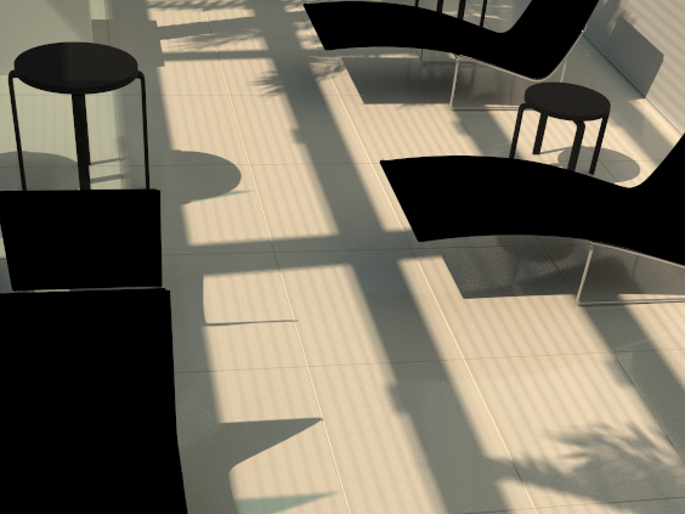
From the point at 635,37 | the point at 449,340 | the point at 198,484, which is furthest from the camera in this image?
the point at 635,37

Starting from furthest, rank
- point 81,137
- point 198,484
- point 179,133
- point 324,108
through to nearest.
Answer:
point 324,108, point 179,133, point 81,137, point 198,484

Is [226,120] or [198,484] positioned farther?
[226,120]

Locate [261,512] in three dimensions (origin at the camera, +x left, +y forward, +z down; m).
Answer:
(0.34, 4.36, 1.06)

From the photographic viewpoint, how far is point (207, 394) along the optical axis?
5051 mm

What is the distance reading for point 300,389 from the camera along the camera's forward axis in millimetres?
5145

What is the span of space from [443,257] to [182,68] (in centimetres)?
315

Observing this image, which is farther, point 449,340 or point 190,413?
point 449,340

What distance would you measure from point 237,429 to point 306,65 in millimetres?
4591

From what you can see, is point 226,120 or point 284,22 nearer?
point 226,120

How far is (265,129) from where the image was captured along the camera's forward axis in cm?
774

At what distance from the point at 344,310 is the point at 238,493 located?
62.5 inches

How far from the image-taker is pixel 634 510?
4565 millimetres

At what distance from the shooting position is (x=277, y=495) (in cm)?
447

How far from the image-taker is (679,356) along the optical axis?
567cm

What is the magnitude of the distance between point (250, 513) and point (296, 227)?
8.27ft

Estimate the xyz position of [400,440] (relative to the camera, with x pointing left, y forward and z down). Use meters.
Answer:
(-0.27, 4.86, 0.84)

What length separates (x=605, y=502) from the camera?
4.60 m

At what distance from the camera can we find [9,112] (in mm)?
7627

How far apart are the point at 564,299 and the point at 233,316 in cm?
187

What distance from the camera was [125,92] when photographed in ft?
26.5

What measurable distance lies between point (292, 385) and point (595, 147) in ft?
10.8

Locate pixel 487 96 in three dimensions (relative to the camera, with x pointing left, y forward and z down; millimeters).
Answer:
(-1107, 8599, -1181)
